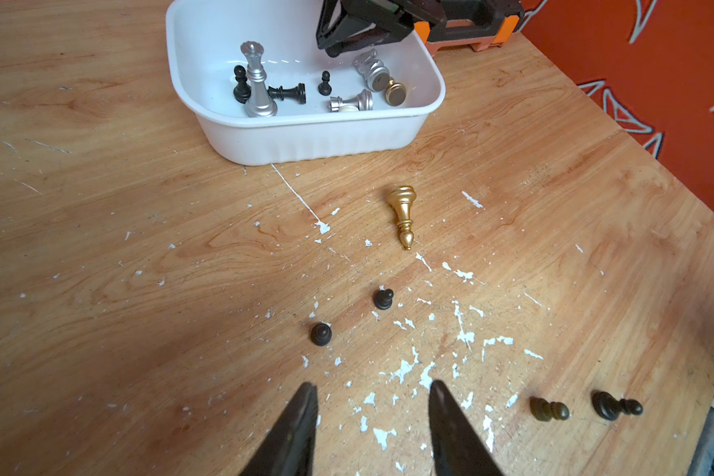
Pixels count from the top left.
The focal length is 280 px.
Operator: Suppose a robot must pull the white rounded plastic storage box at (209, 26), not push it, so it lines up with the image centre. Which side of the white rounded plastic storage box at (209, 26) should the gripper hold, right or left?
Robot: Right
Operator: If the black pawn at (242, 91) is to end up where the gold pawn at (404, 195) is now, must it go left or right in the camera view?
Robot: Right
Operator: Scanning this photo from top to bottom, which of the gold pawn at (404, 195) or the black pawn at (242, 91) do you reach last?
Robot: The gold pawn
